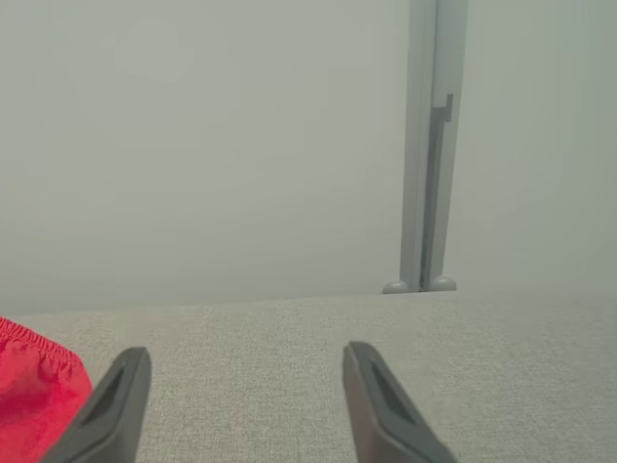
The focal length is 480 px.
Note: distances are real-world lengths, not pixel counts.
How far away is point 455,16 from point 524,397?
499 millimetres

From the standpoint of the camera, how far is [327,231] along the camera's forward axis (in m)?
0.74

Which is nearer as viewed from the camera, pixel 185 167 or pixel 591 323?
pixel 591 323

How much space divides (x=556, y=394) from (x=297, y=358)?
17.2 cm

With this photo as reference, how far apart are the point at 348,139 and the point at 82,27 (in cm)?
37.9

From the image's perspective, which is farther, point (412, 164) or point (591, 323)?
point (412, 164)

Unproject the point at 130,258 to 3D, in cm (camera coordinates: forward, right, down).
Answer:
(72.7, -28.0, 4.1)

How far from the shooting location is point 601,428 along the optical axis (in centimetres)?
29.5

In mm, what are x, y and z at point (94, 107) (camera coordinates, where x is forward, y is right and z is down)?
(644, -295, -171)

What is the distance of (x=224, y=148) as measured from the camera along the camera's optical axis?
2.228 ft

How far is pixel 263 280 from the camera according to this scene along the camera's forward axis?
75.6 centimetres

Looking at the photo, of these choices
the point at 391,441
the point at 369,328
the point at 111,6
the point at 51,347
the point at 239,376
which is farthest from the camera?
the point at 111,6

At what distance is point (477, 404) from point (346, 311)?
0.485 ft

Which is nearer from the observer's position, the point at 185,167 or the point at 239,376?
the point at 239,376

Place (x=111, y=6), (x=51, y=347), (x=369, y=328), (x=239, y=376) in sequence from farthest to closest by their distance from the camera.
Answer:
(x=111, y=6)
(x=369, y=328)
(x=239, y=376)
(x=51, y=347)

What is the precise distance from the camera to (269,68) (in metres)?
0.65

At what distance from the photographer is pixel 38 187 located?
0.68 m

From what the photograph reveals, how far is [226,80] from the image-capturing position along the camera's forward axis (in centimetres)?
64.8

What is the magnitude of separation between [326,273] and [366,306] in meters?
0.32

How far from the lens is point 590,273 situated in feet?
2.61

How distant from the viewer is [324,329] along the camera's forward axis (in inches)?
15.91

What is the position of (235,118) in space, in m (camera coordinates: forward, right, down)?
(0.666, -0.101, -0.154)

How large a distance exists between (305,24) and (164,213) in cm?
32.0
